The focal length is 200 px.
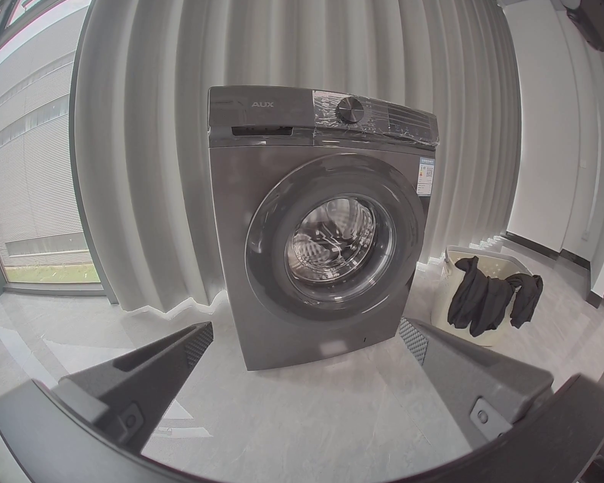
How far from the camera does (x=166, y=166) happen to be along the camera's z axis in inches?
25.40

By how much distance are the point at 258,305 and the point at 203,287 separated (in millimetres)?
499

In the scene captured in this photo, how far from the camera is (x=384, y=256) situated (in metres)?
0.552

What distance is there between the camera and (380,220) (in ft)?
1.685

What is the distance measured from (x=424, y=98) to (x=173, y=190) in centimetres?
133.9

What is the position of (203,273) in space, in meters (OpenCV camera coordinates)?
(-0.450, 0.151, 0.853)

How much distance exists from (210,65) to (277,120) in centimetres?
56.2

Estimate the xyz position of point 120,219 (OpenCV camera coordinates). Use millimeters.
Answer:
(-772, -79, 655)

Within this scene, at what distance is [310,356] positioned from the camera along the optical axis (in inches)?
25.72

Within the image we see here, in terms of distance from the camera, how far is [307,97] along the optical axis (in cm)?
34.5

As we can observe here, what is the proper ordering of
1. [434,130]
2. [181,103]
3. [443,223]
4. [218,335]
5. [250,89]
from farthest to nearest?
[443,223] > [218,335] > [181,103] > [434,130] > [250,89]

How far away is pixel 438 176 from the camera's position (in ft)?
3.451

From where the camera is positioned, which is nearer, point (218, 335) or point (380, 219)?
point (380, 219)

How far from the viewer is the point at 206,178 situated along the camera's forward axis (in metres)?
0.746

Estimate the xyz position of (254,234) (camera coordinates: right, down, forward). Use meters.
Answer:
(-0.097, -0.014, 0.399)

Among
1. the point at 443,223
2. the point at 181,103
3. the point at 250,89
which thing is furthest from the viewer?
the point at 443,223

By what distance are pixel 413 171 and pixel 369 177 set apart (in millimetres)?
168

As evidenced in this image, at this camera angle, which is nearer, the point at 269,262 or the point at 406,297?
the point at 269,262

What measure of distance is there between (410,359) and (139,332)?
46.03 inches

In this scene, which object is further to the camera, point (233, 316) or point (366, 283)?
point (366, 283)

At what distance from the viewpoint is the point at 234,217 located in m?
0.410

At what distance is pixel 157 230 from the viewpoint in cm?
72.5

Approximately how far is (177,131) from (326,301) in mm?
774
